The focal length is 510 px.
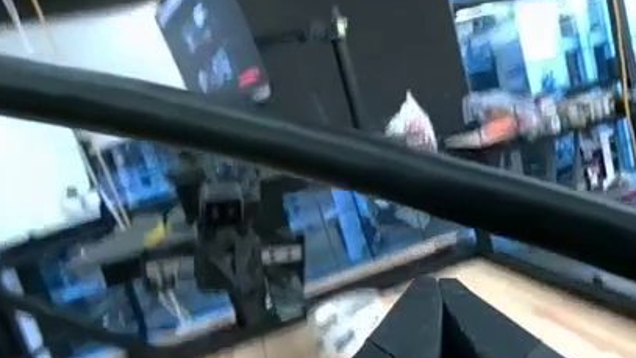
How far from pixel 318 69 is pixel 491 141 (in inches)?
61.27

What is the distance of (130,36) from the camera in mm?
3744

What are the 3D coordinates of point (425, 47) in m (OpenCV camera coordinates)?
(0.801, -0.962, 3.695)

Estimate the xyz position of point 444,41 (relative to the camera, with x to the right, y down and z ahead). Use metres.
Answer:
(0.948, -1.020, 3.717)

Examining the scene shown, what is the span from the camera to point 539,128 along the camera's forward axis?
229.5 cm

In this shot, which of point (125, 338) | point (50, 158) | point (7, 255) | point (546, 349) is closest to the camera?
point (546, 349)

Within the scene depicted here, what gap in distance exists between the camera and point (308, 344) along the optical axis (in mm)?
665

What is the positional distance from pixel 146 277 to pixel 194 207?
0.11 meters

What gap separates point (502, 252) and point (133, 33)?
139.70 inches

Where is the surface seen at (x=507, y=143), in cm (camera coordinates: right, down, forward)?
(87.9, -16.8, 225.7)

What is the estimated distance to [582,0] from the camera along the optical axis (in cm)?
405.5

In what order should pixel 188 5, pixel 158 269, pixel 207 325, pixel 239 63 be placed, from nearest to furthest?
pixel 158 269 < pixel 207 325 < pixel 239 63 < pixel 188 5

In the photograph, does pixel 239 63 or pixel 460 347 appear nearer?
pixel 460 347

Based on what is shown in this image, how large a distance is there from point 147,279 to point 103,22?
11.752 ft

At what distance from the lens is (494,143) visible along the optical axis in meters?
2.26

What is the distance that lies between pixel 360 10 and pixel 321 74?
568mm

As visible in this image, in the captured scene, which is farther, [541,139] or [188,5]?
[541,139]

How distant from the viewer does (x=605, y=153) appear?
3738 millimetres

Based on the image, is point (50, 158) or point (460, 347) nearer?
point (460, 347)

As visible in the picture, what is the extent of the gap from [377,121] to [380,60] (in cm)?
43.5

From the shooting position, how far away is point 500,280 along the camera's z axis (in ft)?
2.20

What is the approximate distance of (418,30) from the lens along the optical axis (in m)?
3.69

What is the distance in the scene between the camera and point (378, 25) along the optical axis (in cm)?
363.8
